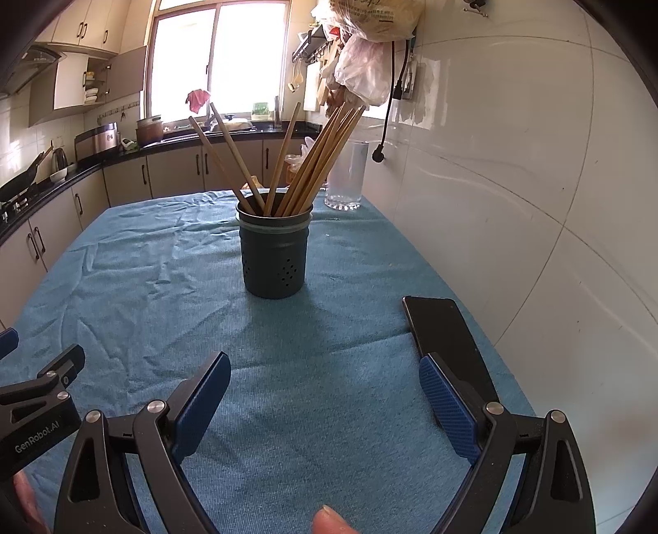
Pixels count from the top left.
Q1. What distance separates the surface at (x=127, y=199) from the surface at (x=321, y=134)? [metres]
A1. In the real scene, the surface at (x=127, y=199) and the surface at (x=321, y=134) are separated by 1.626 m, point to point.

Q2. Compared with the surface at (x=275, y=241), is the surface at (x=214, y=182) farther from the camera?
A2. yes

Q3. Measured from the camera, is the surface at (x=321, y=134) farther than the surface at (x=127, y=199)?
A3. no

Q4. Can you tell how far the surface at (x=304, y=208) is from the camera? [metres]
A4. The estimated depth of the surface at (x=304, y=208) from the camera is 0.253 m.

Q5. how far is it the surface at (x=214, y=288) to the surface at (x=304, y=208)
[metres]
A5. The distance from the surface at (x=214, y=288) to the surface at (x=304, y=208) is 0.144 m.

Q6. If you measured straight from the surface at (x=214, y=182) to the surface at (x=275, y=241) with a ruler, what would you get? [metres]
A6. The direct distance between the surface at (x=214, y=182) and the surface at (x=275, y=241) works out to 1.384 m.

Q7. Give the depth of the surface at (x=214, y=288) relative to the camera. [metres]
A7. Seen from the camera, the surface at (x=214, y=288) lies at a depth of 0.287 m.

